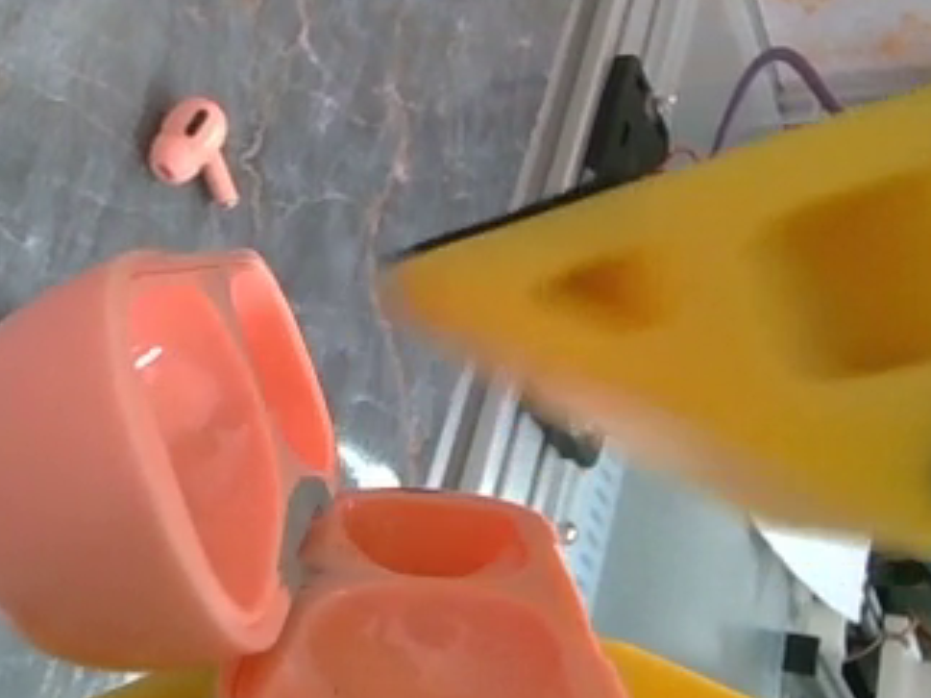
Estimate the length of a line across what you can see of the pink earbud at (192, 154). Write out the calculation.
Real size ≈ 1.8 cm
Endpoints: (150, 161), (221, 150)
Size in pixels = √((221 − 150)² + (161 − 150)²) = 72 px
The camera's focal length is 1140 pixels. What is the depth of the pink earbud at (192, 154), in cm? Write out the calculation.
Depth = focal length × real size ÷ size in pixels = 1140 × 1.8 ÷ 72 = 28.5 cm
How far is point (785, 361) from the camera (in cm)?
6.4
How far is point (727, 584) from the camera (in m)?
0.72
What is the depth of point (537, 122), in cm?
48.4
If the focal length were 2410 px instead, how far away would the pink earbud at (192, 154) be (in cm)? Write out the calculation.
Depth = focal length × real size ÷ size in pixels = 2410 × 1.8 ÷ 72 = 60.2 cm
